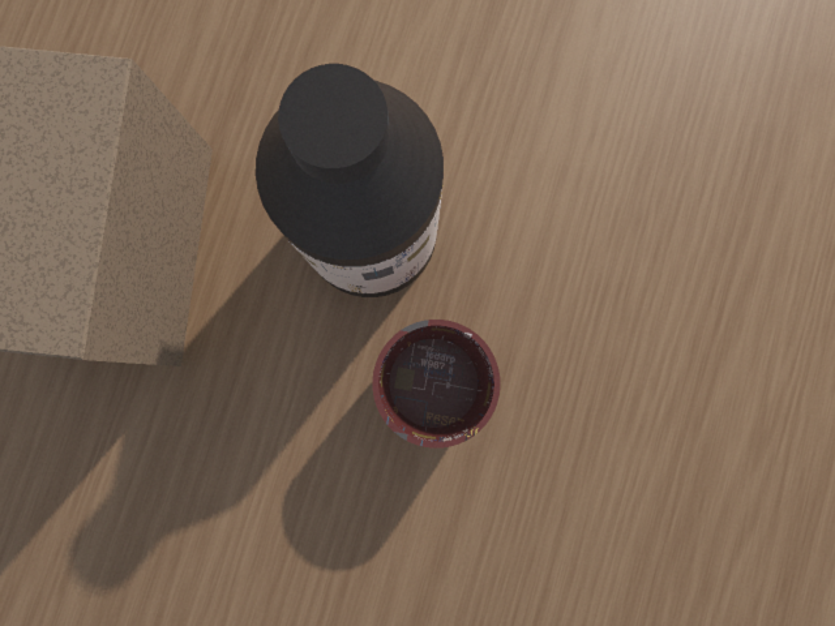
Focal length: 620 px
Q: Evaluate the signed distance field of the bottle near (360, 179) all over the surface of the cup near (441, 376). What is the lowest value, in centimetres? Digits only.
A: 2.2
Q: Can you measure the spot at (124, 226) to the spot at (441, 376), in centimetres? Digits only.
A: 14.5
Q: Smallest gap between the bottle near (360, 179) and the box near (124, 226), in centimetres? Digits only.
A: 5.0
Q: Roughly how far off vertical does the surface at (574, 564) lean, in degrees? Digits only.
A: 90
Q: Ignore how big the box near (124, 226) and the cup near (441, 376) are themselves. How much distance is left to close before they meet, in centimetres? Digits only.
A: 9.5
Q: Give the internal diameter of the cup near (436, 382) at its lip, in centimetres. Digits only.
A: 4.5
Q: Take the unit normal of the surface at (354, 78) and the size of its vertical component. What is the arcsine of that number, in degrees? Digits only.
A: 90
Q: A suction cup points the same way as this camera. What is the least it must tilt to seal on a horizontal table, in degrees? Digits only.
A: 6
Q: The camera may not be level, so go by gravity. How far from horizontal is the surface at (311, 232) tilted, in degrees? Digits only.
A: 54
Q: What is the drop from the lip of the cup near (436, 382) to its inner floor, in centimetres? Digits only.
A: 4.5
